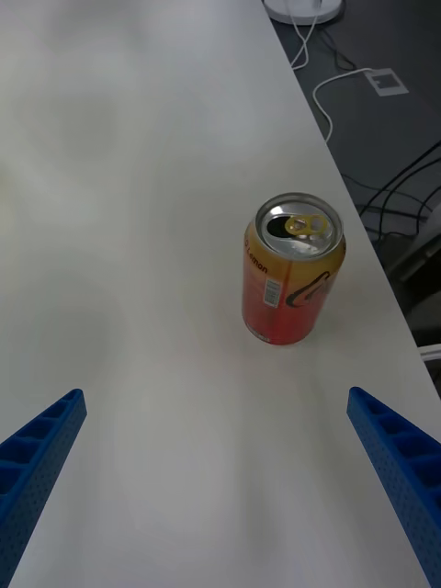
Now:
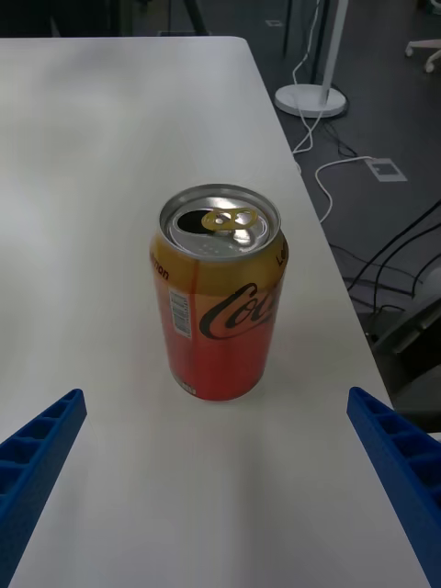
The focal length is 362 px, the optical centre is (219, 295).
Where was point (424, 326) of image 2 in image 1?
[428, 255]
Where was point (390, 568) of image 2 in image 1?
hidden
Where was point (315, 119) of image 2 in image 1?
[309, 27]
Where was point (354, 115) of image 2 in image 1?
[351, 17]
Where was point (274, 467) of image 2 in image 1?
[331, 387]
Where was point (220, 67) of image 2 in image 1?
[223, 5]
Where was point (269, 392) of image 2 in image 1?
[321, 334]
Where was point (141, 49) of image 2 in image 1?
out of view
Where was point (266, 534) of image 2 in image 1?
[332, 430]
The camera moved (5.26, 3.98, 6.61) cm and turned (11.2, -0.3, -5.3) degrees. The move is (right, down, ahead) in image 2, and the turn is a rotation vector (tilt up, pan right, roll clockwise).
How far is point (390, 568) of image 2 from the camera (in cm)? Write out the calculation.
Same point in image 1: hidden, so can't triangulate
Depth by eye ≈ 18.0 cm
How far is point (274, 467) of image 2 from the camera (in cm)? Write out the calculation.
Same point in image 1: (331, 387)
Lens distortion: small
Corrected for the turn = (331, 387) rotated by (-11.2, 0.3, 5.3) degrees = (329, 479)
Shift in x = 329 - 274 = 55 px
Pixels from centre = 329 - 219 = 110 px
Depth = (focal length · move right - pixels from centre · move ahead) / shift = (362 · 5.26 - 110 · 6.61) / 55 = (1904.12 - 727.1) / 55 = 1177.02 / 55 = 21.4 cm
